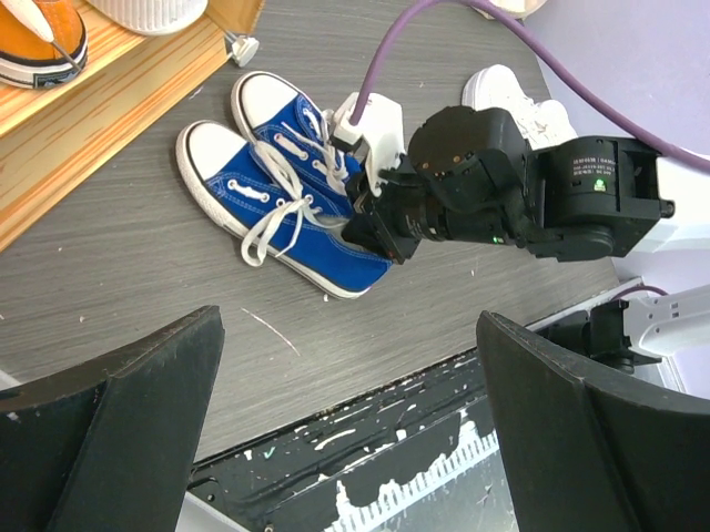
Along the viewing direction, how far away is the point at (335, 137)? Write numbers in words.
thirty-five centimetres

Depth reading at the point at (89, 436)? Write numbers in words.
seven centimetres

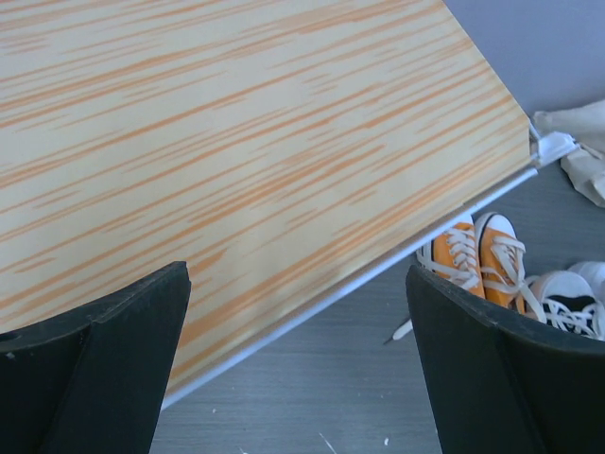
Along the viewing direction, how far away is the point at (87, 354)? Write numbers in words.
eight centimetres

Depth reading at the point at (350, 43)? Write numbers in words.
twenty-eight centimetres

